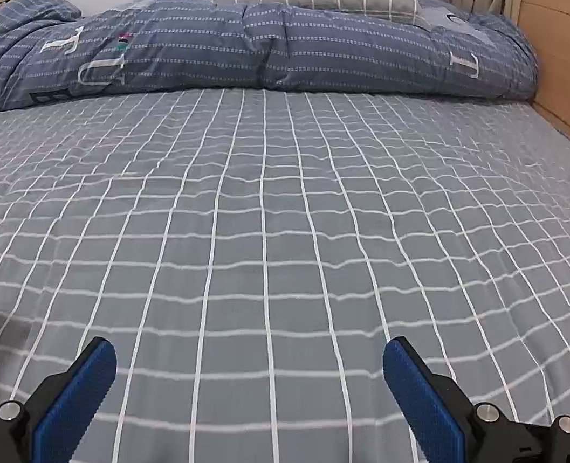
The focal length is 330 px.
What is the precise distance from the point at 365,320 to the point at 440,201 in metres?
0.225

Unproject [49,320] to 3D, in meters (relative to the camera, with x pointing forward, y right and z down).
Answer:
(0.226, -0.201, 0.075)

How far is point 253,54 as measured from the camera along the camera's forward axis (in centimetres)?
68.9

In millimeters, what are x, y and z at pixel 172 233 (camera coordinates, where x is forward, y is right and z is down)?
(318, -111, 1)

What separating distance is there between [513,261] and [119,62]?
2.884ft

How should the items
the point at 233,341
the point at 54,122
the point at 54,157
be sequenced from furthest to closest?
the point at 54,122 → the point at 54,157 → the point at 233,341

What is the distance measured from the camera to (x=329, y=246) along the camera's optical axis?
1.040 ft

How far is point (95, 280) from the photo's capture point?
26.6cm

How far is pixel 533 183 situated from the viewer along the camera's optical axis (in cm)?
47.0

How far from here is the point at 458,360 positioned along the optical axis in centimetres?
22.5

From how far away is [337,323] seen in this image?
0.817ft

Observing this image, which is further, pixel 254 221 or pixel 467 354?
pixel 254 221

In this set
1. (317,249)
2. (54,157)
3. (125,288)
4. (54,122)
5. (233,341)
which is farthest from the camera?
(54,122)

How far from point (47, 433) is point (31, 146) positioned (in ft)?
2.262

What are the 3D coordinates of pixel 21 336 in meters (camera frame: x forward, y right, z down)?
(0.207, -0.223, 0.087)

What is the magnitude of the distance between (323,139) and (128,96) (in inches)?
21.14

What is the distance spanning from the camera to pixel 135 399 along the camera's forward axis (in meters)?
0.180

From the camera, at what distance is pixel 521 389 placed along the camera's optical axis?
7.75 inches

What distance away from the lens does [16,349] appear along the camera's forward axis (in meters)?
0.195

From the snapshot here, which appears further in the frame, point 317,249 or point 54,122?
point 54,122

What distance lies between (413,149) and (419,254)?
0.271 meters

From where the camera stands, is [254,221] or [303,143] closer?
[254,221]

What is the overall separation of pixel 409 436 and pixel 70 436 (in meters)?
0.197
